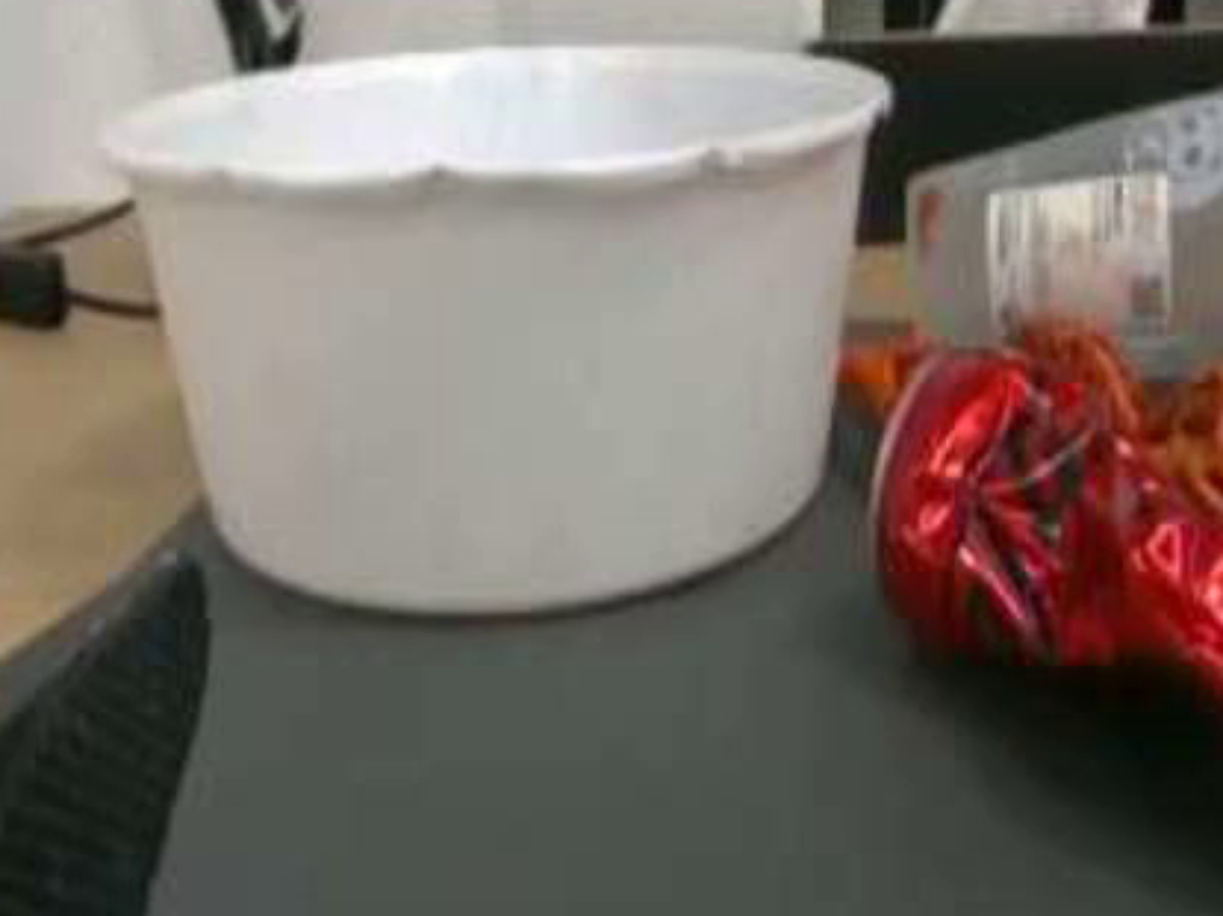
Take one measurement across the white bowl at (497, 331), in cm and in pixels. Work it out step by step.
Real size: about 17.8 cm
Opposite edges: (170, 338), (842, 324)
Size in pixels = sqrt((842 - 170)^2 + (338 - 324)^2) = 672 px
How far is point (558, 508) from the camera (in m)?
0.35
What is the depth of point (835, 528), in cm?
40.4
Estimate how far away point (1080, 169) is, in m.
0.48
